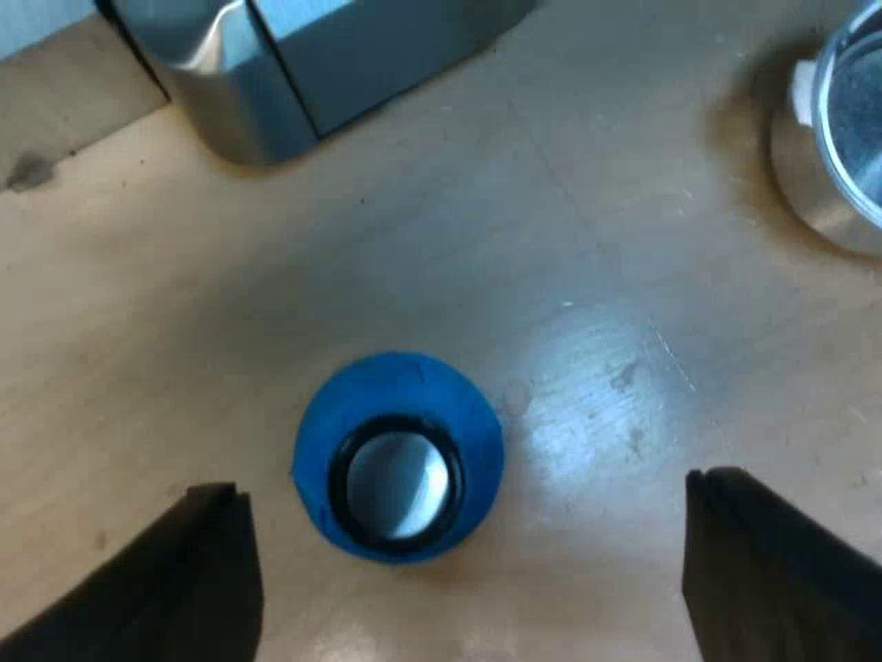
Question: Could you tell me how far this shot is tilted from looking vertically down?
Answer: 6°

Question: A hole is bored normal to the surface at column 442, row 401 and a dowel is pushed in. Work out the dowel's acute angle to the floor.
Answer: 43°

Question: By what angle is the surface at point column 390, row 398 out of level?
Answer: 52°

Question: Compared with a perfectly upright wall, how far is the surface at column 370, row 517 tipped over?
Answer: 86°

